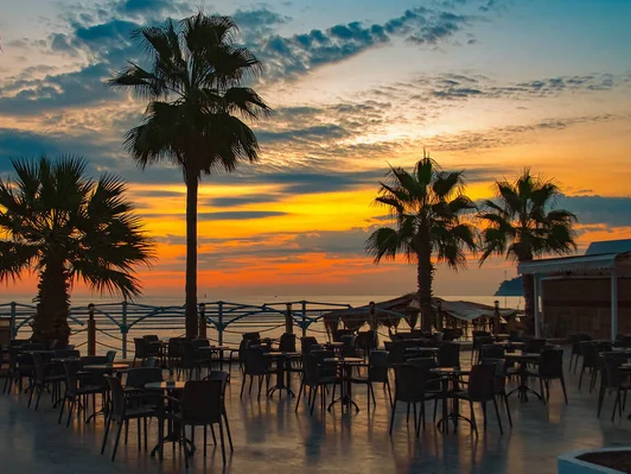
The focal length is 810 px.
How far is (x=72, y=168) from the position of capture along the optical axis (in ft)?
54.2

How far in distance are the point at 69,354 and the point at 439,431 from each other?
6378 millimetres

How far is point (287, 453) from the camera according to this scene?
884cm

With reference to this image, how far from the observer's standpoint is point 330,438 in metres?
9.70

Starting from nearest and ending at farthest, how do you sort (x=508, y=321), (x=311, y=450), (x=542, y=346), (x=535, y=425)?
(x=311, y=450)
(x=535, y=425)
(x=542, y=346)
(x=508, y=321)

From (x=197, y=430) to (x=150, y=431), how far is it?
0.61m

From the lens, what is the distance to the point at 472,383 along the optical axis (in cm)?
989

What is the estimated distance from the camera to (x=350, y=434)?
10.0 m

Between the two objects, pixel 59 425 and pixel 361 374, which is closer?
pixel 59 425

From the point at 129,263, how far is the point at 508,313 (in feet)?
60.5

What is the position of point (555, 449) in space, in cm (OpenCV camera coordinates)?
(268, 237, 898)

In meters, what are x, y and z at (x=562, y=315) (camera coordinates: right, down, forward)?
(7.90, 2.50, 25.71)

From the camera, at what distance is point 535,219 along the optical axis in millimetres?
26692

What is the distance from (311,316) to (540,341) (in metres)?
7.71

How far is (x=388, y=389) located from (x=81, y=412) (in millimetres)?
5014

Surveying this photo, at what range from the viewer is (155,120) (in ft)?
62.0

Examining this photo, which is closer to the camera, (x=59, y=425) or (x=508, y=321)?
(x=59, y=425)

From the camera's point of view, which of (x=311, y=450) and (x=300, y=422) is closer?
(x=311, y=450)

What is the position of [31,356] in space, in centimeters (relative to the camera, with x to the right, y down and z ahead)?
(-493, 208, 1399)

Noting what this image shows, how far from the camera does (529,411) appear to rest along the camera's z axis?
38.8 feet

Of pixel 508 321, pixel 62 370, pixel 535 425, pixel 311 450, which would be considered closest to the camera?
pixel 311 450

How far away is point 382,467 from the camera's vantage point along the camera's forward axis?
808 cm

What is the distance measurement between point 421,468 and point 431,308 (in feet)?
51.9
